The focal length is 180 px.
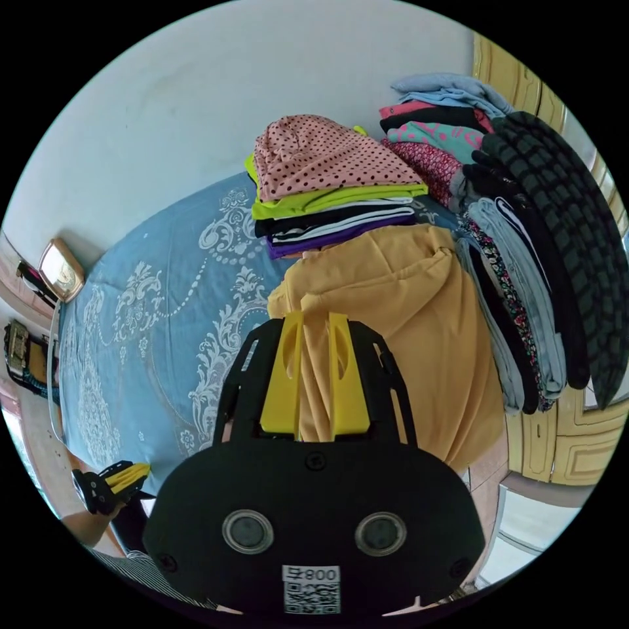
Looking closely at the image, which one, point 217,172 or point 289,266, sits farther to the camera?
point 217,172

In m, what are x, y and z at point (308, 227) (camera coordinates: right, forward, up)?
(-0.015, 0.367, 0.194)

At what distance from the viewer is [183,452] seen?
0.302m

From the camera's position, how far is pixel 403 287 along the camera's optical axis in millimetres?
252

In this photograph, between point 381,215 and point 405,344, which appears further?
point 381,215

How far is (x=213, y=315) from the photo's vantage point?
40.7 cm

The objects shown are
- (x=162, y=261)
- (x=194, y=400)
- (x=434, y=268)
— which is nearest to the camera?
(x=434, y=268)

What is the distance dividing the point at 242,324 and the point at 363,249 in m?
0.296

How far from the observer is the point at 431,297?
255 mm

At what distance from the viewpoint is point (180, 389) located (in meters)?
0.354

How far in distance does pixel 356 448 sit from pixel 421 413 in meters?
0.244

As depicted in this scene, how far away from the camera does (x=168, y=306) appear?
0.430m

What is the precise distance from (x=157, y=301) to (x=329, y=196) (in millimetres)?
561

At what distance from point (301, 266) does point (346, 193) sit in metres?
0.183

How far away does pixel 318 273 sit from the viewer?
261mm

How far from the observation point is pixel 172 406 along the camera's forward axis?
0.340 m

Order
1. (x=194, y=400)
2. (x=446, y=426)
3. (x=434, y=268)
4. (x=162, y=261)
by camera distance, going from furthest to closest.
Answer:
(x=162, y=261)
(x=194, y=400)
(x=434, y=268)
(x=446, y=426)

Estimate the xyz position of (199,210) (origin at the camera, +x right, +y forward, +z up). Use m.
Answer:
(-0.444, 0.547, 0.410)

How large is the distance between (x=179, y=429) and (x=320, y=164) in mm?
659

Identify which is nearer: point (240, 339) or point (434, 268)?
point (434, 268)

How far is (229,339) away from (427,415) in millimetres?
407

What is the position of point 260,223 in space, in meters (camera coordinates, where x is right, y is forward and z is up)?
(-0.114, 0.339, 0.193)

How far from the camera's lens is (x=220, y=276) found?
442mm
